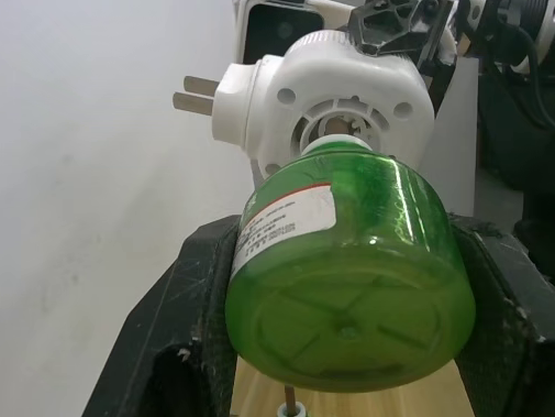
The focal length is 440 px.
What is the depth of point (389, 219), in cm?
6.7
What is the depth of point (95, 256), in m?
0.30
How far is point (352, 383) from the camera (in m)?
0.08
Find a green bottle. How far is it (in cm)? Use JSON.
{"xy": [350, 297], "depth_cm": 6.7}
